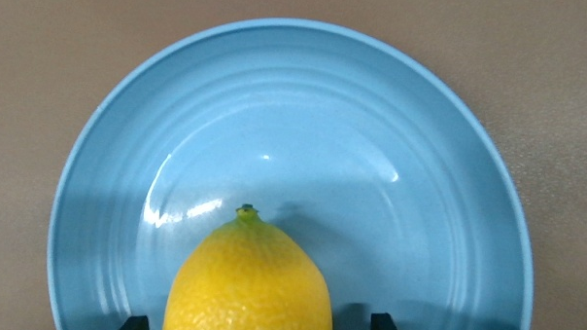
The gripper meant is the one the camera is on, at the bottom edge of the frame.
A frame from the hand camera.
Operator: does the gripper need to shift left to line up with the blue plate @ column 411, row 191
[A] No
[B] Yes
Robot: A
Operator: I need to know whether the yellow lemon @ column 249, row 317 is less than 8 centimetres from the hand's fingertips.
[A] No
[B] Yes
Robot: B
